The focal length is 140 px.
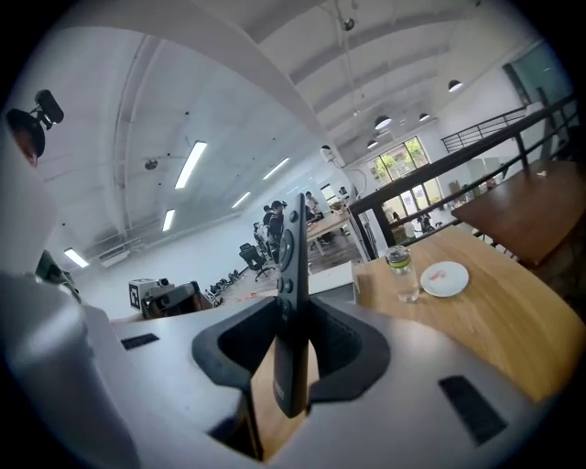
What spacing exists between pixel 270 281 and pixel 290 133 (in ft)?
15.680

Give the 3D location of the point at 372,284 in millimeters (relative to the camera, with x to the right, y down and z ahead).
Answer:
(301, 206, 477)

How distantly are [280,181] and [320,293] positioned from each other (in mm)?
5681

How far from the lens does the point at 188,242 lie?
4567mm

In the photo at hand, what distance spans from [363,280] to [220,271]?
5928 mm

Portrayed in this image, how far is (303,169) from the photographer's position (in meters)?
5.279

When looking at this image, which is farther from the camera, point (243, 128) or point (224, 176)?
point (224, 176)

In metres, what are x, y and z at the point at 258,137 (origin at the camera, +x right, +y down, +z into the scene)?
(-1.088, -2.818, 3.600)

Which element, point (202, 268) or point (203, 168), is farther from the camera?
point (202, 268)

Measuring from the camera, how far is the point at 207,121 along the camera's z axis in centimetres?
202.0

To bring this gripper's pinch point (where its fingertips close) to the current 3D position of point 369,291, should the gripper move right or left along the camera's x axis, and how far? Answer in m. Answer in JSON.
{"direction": "right", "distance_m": 0.286}

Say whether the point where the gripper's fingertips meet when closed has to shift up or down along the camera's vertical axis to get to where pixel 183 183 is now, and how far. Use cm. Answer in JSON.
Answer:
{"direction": "up", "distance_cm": 99.2}

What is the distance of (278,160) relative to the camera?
526.9cm

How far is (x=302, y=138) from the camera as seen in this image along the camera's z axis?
4.682 metres

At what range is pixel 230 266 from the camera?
5.618 m

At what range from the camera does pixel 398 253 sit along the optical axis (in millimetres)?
316

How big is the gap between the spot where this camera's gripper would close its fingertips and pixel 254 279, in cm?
455.3

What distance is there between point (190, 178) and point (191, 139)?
1448 mm

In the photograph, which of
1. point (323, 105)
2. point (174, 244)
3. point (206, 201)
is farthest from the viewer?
point (206, 201)

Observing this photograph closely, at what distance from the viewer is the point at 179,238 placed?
4352 millimetres

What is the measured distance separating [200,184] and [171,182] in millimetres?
1101

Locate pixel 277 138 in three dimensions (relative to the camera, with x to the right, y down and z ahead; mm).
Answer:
(-583, -3182, 4178)

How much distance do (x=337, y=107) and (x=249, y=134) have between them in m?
2.940

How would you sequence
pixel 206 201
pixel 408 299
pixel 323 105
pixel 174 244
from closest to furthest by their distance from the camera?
pixel 408 299 < pixel 323 105 < pixel 174 244 < pixel 206 201

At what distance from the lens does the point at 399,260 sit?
310 mm

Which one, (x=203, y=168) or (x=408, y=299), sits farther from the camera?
(x=203, y=168)

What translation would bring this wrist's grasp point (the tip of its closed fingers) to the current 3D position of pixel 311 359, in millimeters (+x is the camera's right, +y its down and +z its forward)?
(55, 312, 202)
